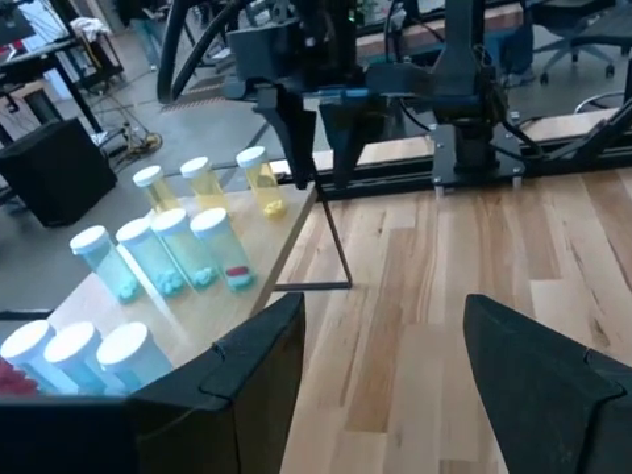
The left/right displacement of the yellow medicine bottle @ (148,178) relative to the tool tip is 199 millimeters to the left.
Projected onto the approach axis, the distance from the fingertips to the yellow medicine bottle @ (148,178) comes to 286 millimeters.
